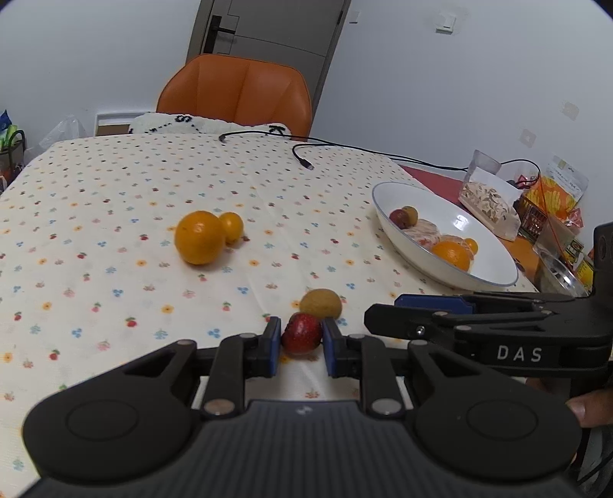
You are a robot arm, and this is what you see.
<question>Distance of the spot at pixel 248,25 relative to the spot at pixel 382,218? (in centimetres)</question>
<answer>Around 159.8 centimetres.</answer>
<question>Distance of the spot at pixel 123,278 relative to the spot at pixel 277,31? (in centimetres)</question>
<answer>Around 172.3 centimetres.</answer>
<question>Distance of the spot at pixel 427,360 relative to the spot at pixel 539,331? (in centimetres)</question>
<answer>Around 6.2 centimetres.</answer>
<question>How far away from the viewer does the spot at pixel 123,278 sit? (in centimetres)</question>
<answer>Maybe 16.9 centimetres.</answer>
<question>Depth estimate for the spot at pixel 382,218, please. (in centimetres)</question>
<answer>The camera is 26.8 centimetres from the spot at pixel 382,218.</answer>
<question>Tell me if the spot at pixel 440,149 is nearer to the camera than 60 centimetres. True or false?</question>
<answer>false</answer>
